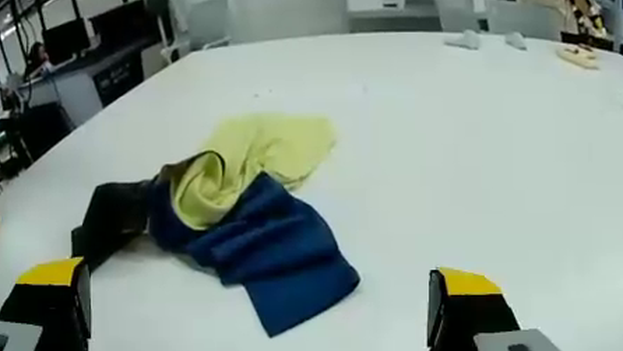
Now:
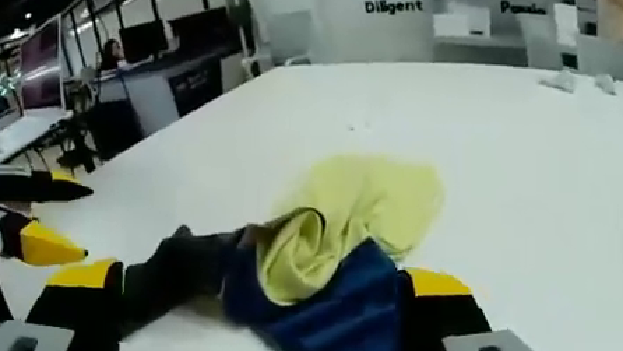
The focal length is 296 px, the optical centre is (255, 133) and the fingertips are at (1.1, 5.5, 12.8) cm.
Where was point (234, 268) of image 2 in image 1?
[155, 207]
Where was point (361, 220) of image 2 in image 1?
[256, 160]
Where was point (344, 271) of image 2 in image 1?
[245, 199]
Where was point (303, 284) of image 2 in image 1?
[212, 209]
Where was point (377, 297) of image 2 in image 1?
[274, 214]
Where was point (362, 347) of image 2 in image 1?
[265, 253]
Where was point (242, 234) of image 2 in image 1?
[158, 175]
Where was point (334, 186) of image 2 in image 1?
[231, 137]
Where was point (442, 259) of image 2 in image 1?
[333, 186]
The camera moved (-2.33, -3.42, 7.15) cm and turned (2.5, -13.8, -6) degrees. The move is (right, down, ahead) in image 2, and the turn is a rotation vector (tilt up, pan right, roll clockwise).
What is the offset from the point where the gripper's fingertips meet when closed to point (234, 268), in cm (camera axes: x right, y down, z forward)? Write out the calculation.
Same point in image 1: (155, 207)
Lens distortion: too large to triangulate
Estimated depth: about 22.6 cm
Right of the camera: about -1.8 cm
Down from the camera: about 11.2 cm
From the fingertips = (right, down, depth) - fingertips = (-1.8, 11.2, 22.6) - (1.1, 5.5, 12.8) = (-2.9, 5.7, 9.8) cm
Between the fingers? no
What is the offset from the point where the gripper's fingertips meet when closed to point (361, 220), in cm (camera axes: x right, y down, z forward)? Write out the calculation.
Same point in image 1: (256, 160)
Lens distortion: too large to triangulate
Estimated depth: about 27.5 cm
Right of the camera: about 10.6 cm
Down from the camera: about 8.7 cm
From the fingertips = (right, down, depth) - fingertips = (10.6, 8.7, 27.5) - (1.1, 5.5, 12.8) = (9.5, 3.2, 14.7) cm
Between the fingers? no
